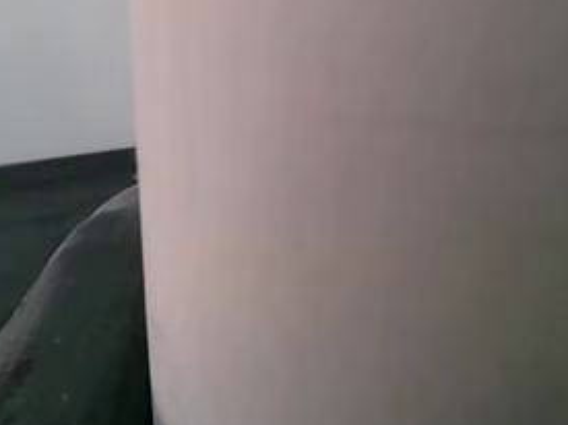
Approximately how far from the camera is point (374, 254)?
5.4 cm

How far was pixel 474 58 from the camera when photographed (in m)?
0.046

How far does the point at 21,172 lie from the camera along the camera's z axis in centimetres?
49.7

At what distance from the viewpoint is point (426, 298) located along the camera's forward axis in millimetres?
55

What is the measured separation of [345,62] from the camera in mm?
47

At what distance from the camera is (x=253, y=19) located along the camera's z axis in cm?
4.9

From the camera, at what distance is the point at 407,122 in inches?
1.92

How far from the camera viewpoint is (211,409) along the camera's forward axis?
0.189 feet
